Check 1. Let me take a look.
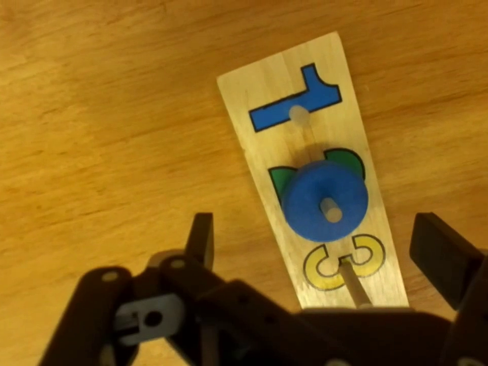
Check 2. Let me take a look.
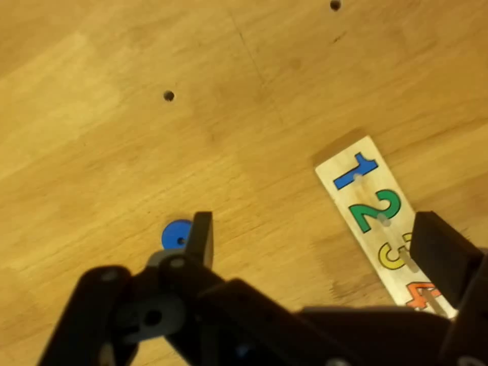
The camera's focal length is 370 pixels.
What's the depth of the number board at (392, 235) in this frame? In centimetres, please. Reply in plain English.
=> 32.0cm, roughly.
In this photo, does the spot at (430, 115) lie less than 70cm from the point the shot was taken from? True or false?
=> True.
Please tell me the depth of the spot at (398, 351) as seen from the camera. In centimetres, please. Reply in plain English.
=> That's 8.2cm.
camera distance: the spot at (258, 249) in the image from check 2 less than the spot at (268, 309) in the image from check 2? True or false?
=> False.
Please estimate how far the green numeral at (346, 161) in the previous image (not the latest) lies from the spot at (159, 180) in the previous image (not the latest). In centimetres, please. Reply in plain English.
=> Straight line: 8.6cm.
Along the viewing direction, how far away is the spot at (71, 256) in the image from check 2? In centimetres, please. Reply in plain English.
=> Around 36.8cm.
